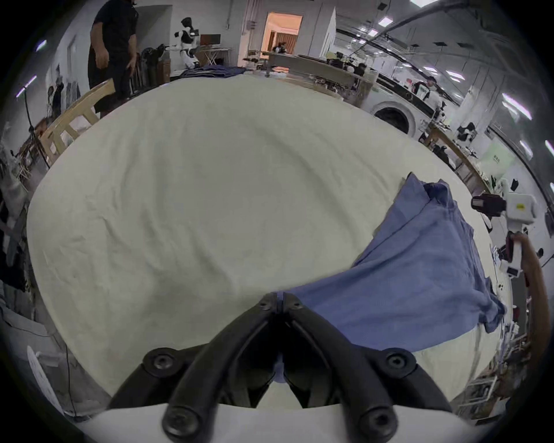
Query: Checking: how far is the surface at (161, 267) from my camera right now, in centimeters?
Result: 12.6 cm.
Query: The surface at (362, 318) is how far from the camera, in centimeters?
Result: 13.8 cm.
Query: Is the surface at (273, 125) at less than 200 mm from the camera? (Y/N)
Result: N.
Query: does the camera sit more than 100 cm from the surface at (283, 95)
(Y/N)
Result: N.
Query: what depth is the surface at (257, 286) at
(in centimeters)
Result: 13.6 cm.
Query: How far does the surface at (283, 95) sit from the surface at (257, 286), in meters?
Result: 0.581 m.
